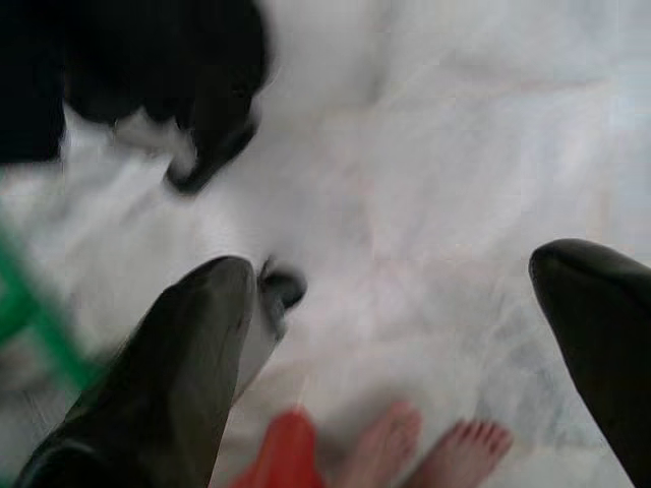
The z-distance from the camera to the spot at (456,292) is 676 millimeters.
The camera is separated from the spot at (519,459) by 682 millimeters.
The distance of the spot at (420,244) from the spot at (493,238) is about 118 millimeters.
